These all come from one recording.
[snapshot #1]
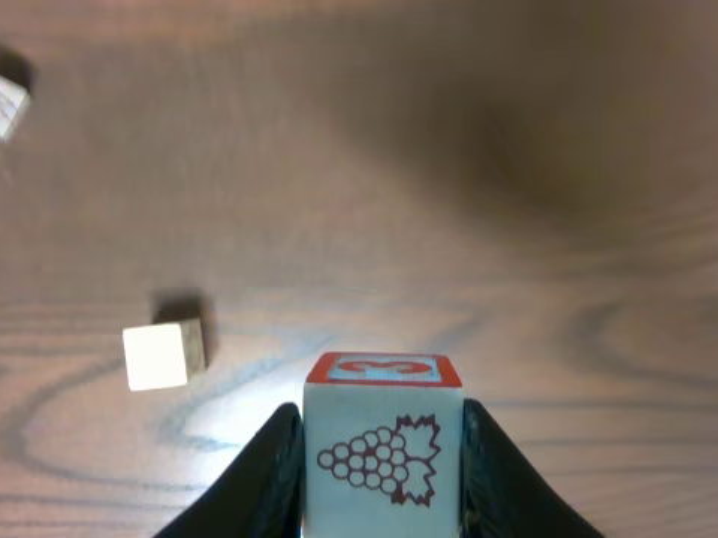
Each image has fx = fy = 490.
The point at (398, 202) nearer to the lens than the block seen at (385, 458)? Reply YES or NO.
NO
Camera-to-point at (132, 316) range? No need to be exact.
0.28 m
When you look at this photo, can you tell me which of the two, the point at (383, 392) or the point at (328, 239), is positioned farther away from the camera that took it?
the point at (328, 239)
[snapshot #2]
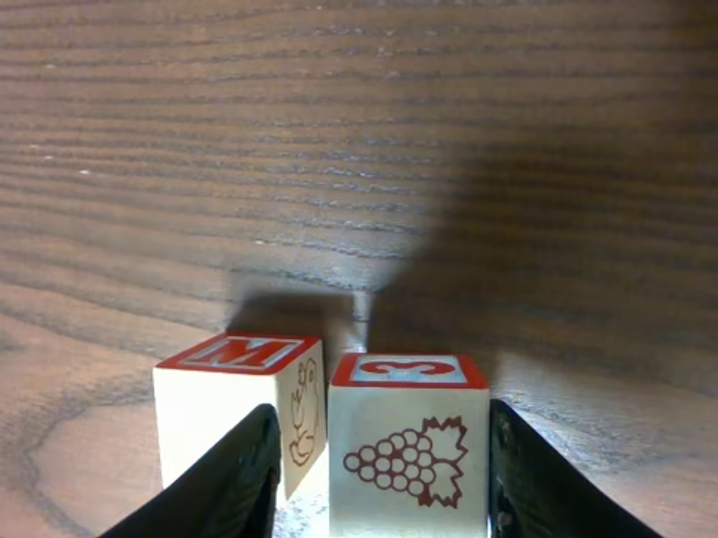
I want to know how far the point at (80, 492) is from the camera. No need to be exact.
0.16 m
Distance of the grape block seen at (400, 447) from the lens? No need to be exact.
0.09 m
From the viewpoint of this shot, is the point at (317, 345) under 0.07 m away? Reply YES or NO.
NO
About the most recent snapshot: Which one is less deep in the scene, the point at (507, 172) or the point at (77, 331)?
the point at (507, 172)
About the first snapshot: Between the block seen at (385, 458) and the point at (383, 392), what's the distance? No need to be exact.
0.01 m
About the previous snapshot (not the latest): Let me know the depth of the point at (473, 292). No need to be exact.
0.27 m
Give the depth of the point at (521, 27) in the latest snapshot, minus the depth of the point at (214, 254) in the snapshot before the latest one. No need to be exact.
-0.17 m
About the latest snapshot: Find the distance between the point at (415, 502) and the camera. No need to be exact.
0.09 m
